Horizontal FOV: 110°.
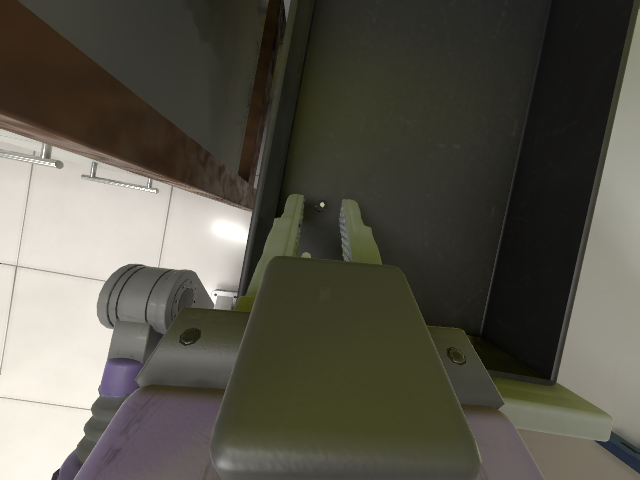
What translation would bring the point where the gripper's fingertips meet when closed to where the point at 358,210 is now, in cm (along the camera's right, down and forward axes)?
(2.4, 0.5, -1.8)

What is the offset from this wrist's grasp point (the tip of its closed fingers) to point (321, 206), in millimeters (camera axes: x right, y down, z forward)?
(0, -3, 13)

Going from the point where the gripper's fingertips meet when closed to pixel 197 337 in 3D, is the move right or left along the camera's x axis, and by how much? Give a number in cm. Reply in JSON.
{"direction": "left", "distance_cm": 3.2}

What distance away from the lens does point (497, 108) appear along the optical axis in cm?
19.8

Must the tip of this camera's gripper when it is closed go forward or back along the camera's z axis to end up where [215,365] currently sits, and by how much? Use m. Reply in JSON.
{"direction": "back", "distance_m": 0.116}

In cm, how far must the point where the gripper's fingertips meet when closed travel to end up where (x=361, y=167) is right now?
5.8

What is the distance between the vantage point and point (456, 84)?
19.6cm

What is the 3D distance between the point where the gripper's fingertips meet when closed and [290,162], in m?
0.06

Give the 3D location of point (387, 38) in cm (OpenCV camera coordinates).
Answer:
(5.7, -17.0, 19.2)

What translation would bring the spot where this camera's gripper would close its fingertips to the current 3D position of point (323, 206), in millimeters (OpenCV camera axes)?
(1, -3, 16)

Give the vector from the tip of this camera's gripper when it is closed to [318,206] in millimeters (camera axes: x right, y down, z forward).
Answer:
(-3, -3, 19)

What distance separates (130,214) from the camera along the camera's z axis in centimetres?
68.3

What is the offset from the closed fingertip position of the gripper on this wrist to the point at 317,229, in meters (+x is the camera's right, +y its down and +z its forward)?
(-0.004, 0.015, 0.028)

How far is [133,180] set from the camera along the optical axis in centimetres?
68.0

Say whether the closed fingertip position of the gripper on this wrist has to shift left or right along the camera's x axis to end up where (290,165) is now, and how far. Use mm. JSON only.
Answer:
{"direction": "left", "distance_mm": 27}

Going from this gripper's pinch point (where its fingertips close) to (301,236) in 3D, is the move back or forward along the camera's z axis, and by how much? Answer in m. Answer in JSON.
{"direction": "forward", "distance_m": 0.027}

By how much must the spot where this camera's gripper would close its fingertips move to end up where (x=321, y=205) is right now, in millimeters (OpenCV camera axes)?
(0, -3, 13)
